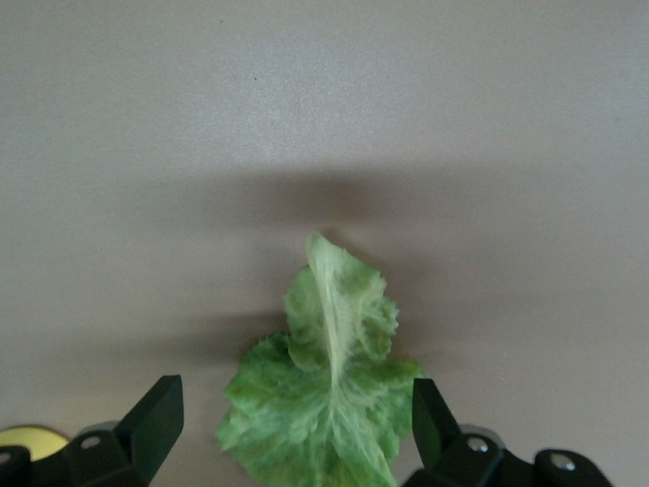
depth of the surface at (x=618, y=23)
19.1 cm.

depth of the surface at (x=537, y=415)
24.0 cm.

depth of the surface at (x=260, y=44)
19.0 cm.

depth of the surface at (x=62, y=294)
21.6 cm.

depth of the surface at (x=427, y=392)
13.4 cm.

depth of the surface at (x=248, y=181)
20.4 cm.

